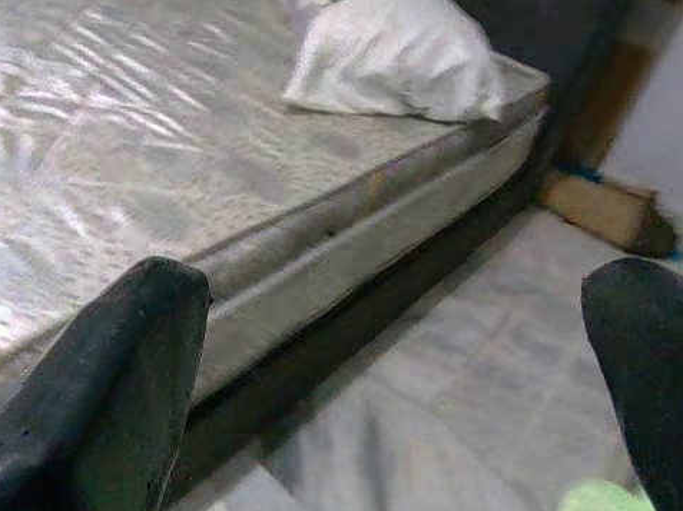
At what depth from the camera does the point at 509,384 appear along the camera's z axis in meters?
1.11

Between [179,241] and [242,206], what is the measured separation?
0.09 m

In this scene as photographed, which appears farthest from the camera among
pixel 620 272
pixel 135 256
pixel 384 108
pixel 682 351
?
pixel 384 108

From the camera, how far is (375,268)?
92.6cm

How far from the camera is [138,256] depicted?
23.48 inches

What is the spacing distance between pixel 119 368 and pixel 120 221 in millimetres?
605

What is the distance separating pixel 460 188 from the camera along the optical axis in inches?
40.21

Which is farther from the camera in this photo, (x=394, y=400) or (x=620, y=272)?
(x=394, y=400)

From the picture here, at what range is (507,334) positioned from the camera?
1.21m

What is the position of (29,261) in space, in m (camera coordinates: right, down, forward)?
(-0.300, 0.005, 0.566)

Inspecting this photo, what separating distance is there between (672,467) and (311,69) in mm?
854

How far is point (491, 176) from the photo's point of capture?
113.8 centimetres

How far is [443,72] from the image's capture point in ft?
2.97

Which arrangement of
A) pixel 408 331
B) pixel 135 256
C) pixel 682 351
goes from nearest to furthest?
1. pixel 682 351
2. pixel 135 256
3. pixel 408 331

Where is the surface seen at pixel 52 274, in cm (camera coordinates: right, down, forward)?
(-27.5, 1.8, 56.1)

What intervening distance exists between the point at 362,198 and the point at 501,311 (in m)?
0.59

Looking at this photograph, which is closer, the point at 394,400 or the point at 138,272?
the point at 138,272

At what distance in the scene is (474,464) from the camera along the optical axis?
37.98 inches

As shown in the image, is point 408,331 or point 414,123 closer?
point 414,123

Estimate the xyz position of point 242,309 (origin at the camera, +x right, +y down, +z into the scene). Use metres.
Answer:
(-0.112, 0.062, 0.667)

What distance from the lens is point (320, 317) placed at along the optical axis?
86.6cm

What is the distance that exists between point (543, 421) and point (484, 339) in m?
0.20

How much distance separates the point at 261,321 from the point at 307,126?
0.31 meters
